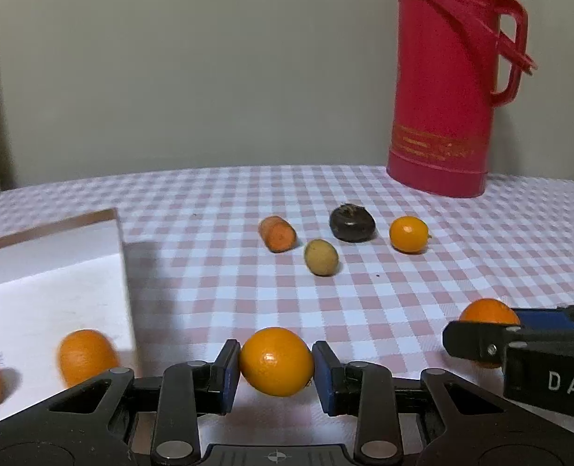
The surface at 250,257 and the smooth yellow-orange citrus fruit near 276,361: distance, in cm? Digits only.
16.9

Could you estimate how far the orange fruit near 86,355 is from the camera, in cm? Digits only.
14.4

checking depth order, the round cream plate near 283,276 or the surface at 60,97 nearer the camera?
not in the image

